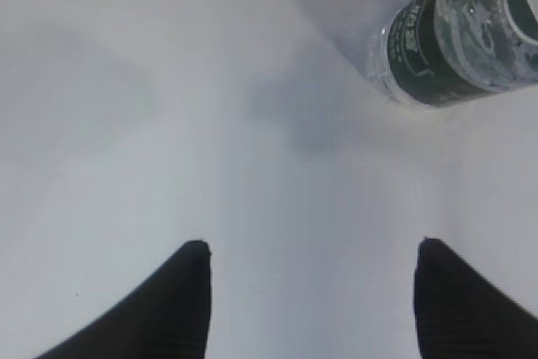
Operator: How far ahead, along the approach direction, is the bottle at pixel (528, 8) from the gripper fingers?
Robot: approximately 6.6 cm
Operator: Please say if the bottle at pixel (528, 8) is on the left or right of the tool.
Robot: right
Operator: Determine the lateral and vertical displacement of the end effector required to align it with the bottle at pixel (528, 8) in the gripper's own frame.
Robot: right by 7.0 cm, up by 5.7 cm
